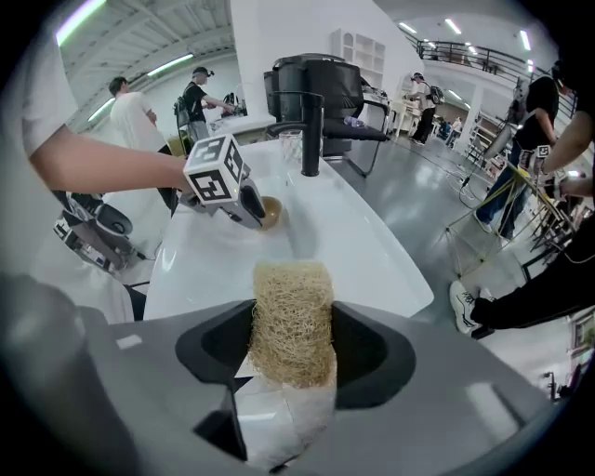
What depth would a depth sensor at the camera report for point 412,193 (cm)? About 111.1 cm
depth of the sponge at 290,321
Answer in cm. About 8.0 cm
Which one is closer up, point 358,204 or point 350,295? Point 350,295
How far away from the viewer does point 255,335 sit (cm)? About 8.0 cm
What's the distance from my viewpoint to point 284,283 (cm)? About 9.4 cm
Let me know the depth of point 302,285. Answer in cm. About 9.3 cm
